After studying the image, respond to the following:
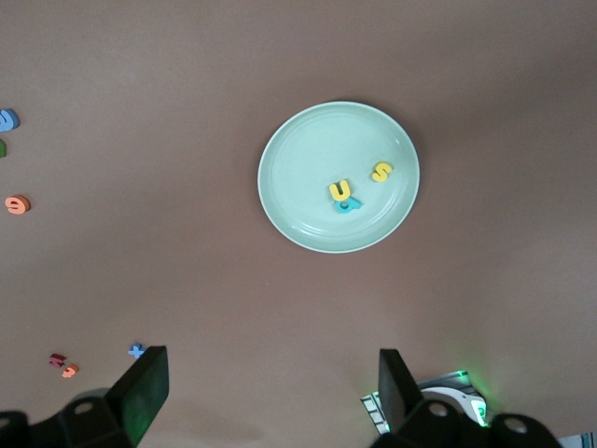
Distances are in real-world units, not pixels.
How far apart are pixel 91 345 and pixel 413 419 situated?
0.666 metres

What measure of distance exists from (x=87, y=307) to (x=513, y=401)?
76.8 centimetres

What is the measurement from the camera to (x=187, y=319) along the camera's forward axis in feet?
1.918

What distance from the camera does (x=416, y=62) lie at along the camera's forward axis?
1.309 feet

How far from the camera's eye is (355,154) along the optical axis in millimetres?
447

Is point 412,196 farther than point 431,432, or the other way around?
point 412,196

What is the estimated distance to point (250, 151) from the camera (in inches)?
17.76

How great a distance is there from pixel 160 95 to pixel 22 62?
15.7 centimetres

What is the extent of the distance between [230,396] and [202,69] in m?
0.562

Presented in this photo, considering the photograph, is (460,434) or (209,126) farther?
(209,126)

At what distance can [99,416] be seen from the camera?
10.3 cm

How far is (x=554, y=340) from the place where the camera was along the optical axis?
1.926 ft

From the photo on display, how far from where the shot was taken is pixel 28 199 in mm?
489

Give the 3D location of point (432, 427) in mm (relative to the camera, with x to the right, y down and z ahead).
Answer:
(36, 55, 97)

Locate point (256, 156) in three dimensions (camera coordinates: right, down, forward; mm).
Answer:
(-55, -87, 454)

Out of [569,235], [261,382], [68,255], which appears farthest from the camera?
[261,382]

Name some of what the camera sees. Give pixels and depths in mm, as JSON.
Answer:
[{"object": "green plate", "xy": [298, 187], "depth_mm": 468}]

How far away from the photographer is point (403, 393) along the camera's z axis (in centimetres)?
11.5
